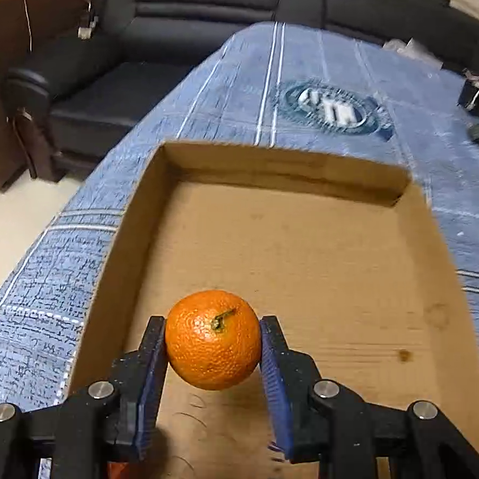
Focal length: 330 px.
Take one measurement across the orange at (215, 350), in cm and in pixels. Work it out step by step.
True size ≈ 3.5 cm
Edges: (203, 290), (223, 390)
Apparent size = √((223 - 203)² + (390 - 290)²) = 102 px
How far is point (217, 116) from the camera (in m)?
0.325
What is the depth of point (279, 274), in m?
0.209
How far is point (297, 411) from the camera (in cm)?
7.2
